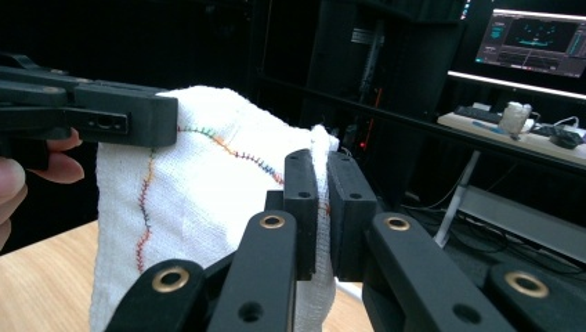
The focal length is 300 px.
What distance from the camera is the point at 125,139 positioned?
0.131m

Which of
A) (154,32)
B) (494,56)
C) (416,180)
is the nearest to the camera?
(154,32)

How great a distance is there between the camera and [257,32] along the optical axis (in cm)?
139.2

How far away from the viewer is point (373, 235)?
0.069 meters

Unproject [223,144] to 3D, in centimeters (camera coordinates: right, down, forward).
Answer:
(-3.2, -1.0, 13.8)

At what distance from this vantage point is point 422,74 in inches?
60.67

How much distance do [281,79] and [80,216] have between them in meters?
1.087

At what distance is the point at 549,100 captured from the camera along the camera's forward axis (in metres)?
1.297

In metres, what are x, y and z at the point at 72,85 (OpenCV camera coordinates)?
(-0.102, -0.038, 0.139)

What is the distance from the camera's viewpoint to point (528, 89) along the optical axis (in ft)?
4.209

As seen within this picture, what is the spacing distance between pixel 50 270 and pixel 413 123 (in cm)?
102.7

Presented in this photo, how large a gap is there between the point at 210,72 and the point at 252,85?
21.0 cm

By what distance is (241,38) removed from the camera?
1422 millimetres

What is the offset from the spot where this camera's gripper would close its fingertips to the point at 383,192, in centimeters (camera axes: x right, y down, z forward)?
(55.5, 16.2, 174.8)

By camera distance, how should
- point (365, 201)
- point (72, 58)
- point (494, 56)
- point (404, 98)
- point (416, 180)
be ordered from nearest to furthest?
point (365, 201), point (72, 58), point (494, 56), point (404, 98), point (416, 180)

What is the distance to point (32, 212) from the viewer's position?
112.0 cm

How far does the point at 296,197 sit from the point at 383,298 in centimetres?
3.1

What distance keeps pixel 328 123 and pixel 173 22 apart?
86.9 centimetres

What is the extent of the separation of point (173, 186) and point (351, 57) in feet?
6.151

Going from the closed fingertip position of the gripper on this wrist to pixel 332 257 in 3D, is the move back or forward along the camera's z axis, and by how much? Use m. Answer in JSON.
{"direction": "back", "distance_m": 0.027}

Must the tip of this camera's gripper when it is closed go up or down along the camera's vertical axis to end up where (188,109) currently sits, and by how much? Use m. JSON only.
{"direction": "up", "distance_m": 0.033}

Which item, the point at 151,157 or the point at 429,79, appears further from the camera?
the point at 429,79

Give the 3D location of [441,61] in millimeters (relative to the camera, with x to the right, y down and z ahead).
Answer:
(688, -480, 1379)

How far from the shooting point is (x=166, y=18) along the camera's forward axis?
3.768 ft

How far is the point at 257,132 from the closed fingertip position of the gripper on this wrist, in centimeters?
4.4

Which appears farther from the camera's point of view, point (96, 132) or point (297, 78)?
point (297, 78)

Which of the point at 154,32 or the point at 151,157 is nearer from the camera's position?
the point at 151,157
